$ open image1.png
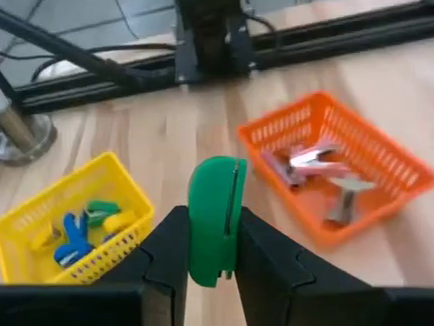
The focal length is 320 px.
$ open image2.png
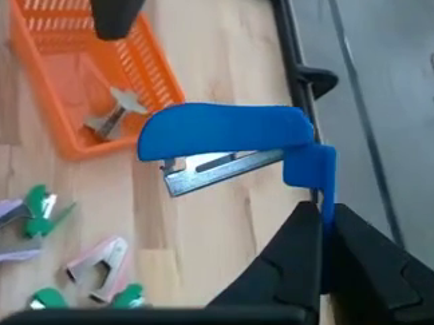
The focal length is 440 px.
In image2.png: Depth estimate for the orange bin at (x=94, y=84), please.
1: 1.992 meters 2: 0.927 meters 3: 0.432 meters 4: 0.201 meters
3
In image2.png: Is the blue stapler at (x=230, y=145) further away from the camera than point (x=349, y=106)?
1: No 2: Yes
1
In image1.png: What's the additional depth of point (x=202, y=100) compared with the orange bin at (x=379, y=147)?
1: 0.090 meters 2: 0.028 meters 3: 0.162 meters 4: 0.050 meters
3
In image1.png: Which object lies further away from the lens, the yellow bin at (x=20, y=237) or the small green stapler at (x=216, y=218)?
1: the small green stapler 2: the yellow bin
2
